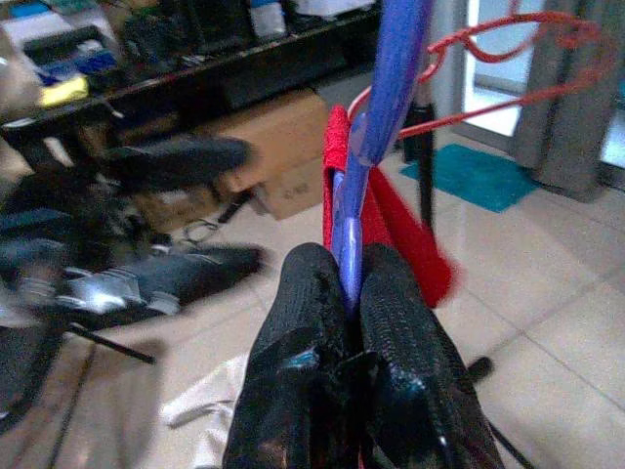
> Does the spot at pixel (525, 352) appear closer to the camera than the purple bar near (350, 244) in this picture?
no
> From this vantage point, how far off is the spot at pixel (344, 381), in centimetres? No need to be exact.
6
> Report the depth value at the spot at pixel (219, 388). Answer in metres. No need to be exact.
1.00
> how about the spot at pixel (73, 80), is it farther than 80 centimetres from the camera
yes
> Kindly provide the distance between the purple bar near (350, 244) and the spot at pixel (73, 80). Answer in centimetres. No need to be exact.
144
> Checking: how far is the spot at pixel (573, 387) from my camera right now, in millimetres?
892
